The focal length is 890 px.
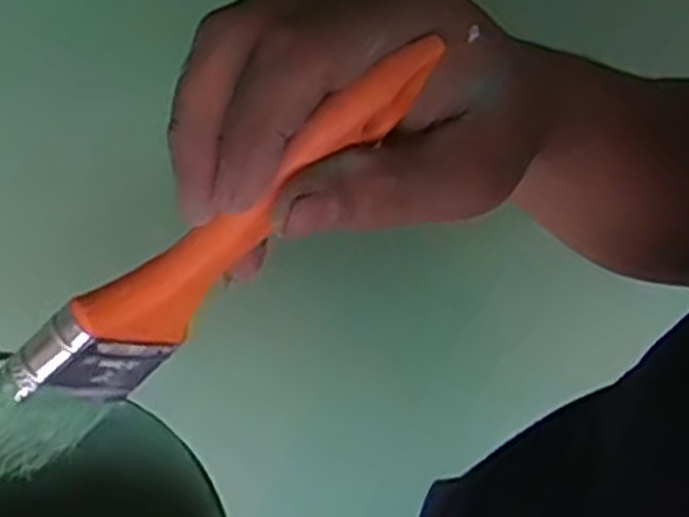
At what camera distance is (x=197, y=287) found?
9.88 inches

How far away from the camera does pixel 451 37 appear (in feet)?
0.78

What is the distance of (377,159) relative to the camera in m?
0.23

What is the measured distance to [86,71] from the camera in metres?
0.59

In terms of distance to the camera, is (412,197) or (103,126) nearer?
(412,197)

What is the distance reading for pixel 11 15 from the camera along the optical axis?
21.85 inches

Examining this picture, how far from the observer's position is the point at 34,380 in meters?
0.25

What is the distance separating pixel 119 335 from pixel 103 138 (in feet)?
1.34

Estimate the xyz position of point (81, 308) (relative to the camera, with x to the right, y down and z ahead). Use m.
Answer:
(-0.072, 0.014, 0.241)

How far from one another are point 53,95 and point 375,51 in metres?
0.43

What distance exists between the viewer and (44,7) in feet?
1.80

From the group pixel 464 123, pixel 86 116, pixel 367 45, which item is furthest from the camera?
pixel 86 116

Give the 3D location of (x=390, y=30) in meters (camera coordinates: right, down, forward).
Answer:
(0.012, -0.058, 0.228)

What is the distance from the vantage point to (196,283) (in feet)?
0.82

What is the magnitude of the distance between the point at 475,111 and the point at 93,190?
0.47 m

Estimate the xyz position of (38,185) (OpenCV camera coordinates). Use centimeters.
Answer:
(-22.9, -5.5, 66.1)

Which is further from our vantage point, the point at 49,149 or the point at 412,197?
the point at 49,149

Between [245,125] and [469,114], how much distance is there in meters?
0.07

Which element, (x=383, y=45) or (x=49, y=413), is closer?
(x=383, y=45)

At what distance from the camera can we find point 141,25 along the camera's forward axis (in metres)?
0.56

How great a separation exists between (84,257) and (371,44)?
1.747ft

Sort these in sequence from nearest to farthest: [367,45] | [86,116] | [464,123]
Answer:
[367,45], [464,123], [86,116]

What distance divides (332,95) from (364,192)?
0.086 feet
